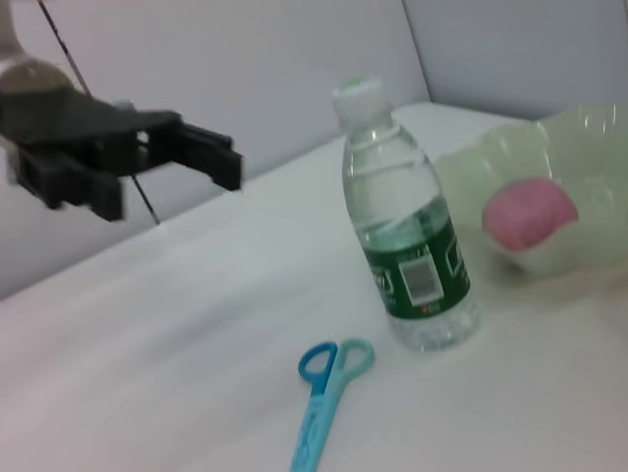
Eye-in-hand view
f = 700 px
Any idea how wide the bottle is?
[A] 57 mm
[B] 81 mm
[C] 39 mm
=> A
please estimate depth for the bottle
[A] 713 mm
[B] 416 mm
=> B
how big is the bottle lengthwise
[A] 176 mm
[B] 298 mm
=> A
